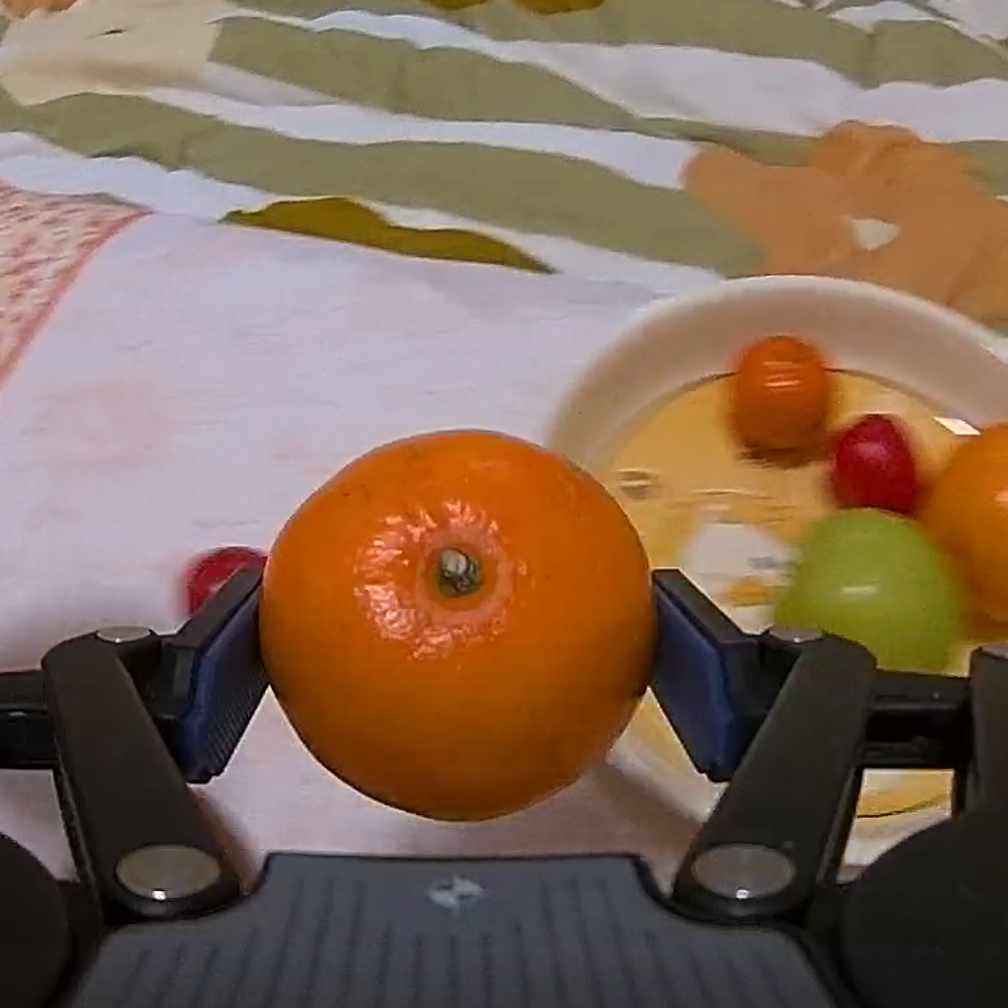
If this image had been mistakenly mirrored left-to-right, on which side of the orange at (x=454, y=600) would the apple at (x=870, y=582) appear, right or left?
left
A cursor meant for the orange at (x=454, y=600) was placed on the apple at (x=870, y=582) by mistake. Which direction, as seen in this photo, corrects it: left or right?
left
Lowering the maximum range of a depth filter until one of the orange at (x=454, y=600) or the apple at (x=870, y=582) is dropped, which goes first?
the apple
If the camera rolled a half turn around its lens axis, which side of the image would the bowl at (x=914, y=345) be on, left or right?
left
